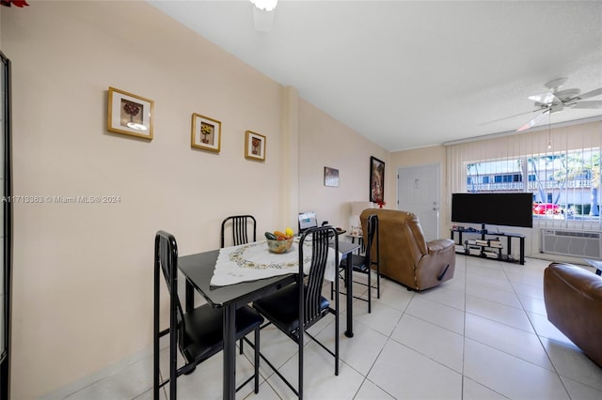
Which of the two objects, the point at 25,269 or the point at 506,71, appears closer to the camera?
the point at 25,269

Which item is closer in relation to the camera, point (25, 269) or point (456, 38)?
point (25, 269)

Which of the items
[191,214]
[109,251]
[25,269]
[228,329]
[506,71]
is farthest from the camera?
[506,71]

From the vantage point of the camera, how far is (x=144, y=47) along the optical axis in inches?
57.2

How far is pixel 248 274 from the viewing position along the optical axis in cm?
111

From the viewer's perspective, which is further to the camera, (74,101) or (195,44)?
(195,44)

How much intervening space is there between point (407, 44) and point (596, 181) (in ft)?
14.7

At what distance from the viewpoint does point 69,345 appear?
1187 millimetres

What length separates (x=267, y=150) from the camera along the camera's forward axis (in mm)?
2330

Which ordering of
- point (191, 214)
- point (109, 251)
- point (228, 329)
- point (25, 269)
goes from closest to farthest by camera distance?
1. point (228, 329)
2. point (25, 269)
3. point (109, 251)
4. point (191, 214)

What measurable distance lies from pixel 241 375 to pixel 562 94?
4330 millimetres

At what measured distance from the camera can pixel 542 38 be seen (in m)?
1.66

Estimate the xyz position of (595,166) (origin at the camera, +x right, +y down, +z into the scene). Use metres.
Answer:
(5.02, -0.57, 3.33)

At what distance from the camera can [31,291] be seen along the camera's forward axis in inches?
42.2

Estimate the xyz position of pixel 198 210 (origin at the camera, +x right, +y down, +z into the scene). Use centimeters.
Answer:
(-91, 10, 173)

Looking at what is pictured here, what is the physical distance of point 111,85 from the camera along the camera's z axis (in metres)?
1.32

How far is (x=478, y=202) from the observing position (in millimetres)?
4020

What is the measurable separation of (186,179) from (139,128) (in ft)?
1.53

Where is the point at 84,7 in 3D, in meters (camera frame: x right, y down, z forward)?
(-1.35, -1.21, 1.22)

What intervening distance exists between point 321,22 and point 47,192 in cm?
217

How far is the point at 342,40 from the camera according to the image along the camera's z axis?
1750 mm

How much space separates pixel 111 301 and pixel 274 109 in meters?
2.31

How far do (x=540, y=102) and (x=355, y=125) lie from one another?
2.42 metres
